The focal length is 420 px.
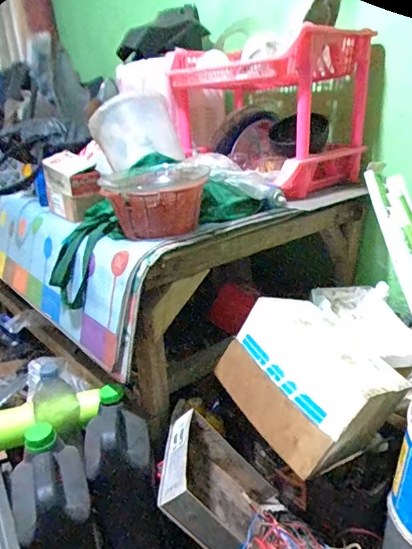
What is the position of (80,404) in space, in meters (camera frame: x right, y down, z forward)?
(-0.254, 0.265, 0.845)

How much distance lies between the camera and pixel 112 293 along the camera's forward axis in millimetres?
750

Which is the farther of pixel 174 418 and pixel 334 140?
pixel 334 140

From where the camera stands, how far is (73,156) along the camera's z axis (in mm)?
985

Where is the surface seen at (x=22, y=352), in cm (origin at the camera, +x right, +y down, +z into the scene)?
(-61.3, 25.8, 138.5)

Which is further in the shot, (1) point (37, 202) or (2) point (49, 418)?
(1) point (37, 202)

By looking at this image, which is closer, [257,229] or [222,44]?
[257,229]

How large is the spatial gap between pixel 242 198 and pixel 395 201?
0.39 m

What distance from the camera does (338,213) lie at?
1.03 metres

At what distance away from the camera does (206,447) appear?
0.86 metres

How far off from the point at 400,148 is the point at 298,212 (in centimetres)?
31.9

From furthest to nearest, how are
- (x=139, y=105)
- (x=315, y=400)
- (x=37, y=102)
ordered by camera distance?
(x=37, y=102) > (x=139, y=105) > (x=315, y=400)

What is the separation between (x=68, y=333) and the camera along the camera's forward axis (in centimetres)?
88.1

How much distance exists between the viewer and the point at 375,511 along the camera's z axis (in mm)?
768

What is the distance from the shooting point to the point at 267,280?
3.287 ft

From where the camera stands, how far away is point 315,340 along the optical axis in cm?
74.7

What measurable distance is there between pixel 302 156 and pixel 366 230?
0.38 meters

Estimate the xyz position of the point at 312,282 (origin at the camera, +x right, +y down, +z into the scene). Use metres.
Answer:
(0.282, 0.020, 1.099)

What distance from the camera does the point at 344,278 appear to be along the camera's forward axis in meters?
1.18

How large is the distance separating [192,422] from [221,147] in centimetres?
74.5

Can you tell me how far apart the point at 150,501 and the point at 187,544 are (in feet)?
0.36

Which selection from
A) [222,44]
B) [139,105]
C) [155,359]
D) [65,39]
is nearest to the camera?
[155,359]

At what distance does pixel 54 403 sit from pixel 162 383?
0.701 feet
